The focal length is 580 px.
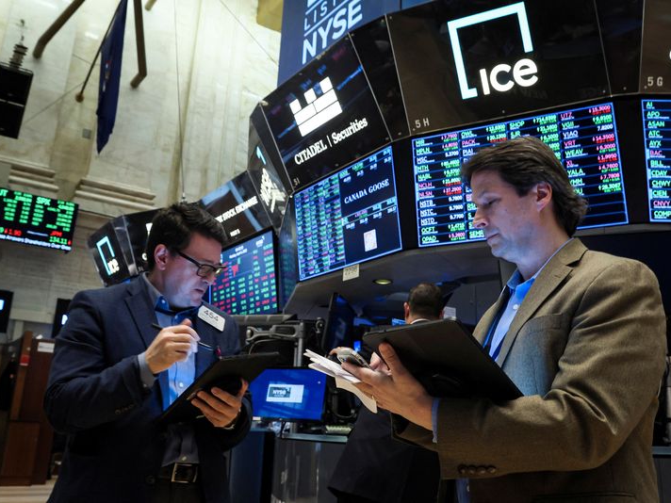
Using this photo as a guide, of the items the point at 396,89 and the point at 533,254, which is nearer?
the point at 533,254

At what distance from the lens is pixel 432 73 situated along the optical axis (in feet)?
13.7

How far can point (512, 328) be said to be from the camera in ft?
5.15

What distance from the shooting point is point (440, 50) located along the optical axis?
4102mm

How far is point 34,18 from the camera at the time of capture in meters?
11.6

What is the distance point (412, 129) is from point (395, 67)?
0.47 meters

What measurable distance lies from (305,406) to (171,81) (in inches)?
429

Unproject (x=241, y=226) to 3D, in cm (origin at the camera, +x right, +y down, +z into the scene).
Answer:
(-118, -31, 729)

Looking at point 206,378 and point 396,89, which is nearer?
point 206,378

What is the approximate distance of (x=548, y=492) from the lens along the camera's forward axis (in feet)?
4.24

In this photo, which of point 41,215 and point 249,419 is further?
point 41,215

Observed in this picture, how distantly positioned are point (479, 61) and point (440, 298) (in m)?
1.73

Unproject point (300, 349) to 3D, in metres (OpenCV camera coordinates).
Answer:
(-0.29, 0.80, 4.71)

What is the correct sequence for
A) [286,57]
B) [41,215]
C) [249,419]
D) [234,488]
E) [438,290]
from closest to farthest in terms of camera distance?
[249,419] < [438,290] < [234,488] < [286,57] < [41,215]

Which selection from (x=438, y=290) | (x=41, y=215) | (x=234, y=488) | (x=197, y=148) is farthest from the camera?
(x=197, y=148)

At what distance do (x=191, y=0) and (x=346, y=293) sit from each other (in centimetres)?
1075

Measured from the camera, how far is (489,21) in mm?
3902

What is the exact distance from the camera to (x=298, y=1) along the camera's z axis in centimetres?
719

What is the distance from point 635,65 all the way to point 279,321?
3315mm

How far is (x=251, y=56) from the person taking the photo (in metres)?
14.1

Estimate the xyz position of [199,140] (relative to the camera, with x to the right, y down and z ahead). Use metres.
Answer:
(-3.05, -2.48, 13.02)

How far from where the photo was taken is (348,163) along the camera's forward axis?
4885mm

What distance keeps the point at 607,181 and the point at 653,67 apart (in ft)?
2.43
